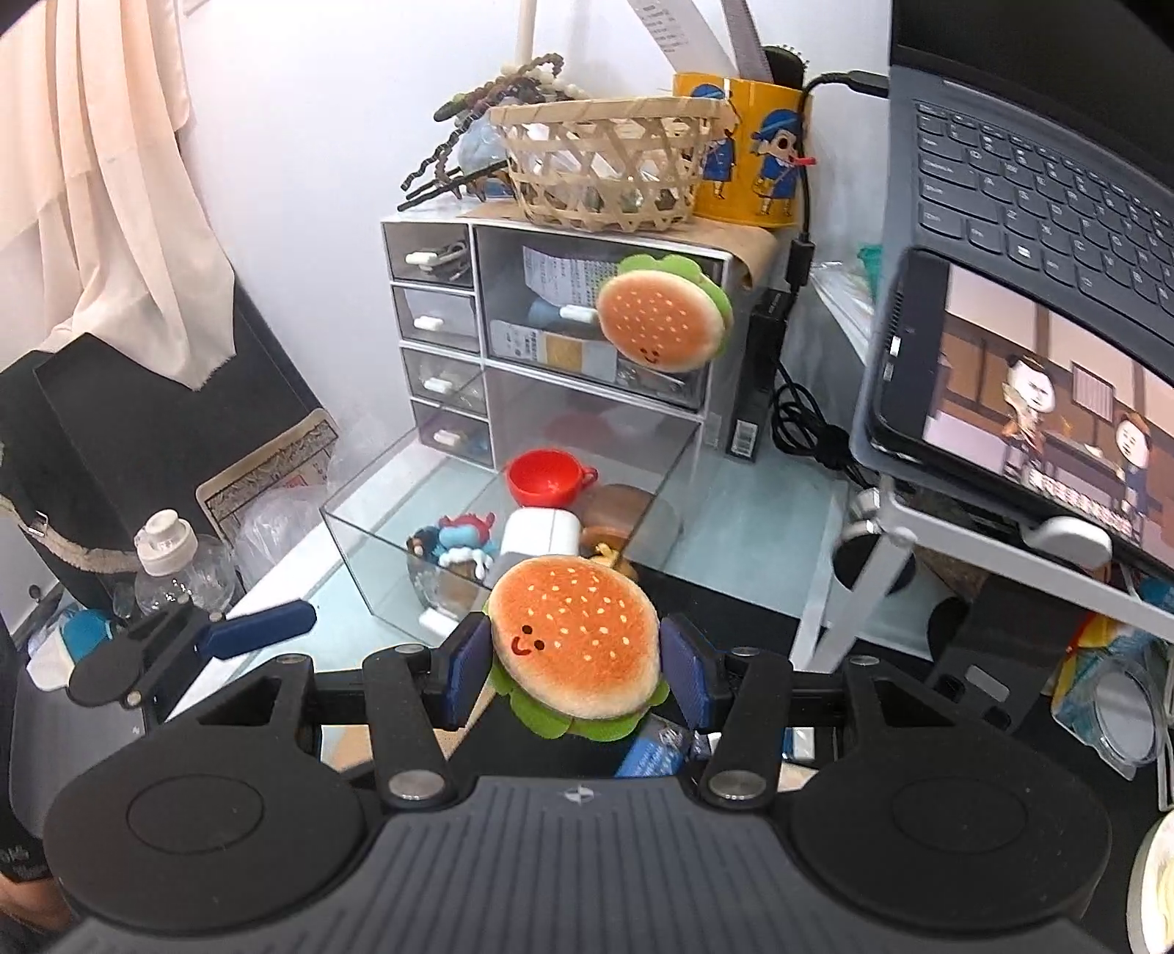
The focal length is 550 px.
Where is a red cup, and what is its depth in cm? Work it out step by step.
Pixel: (547, 478)
Edges: (504, 475), (597, 480)
Span in pixels = sqrt((597 - 504)^2 + (480 - 475)^2) = 93 px
True span ≈ 6.1 cm
Distance = focal length * true span / span in pixels = 550 * 6.1 / 93 = 36.1 cm
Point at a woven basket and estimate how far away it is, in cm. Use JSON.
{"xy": [602, 158], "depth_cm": 21.2}
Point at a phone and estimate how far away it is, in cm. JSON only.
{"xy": [1027, 397], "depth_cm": 12.7}
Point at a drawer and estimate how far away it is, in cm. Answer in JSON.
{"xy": [381, 544], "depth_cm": 23.0}
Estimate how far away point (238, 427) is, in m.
0.669
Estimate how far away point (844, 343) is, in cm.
37.4
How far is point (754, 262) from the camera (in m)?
0.242
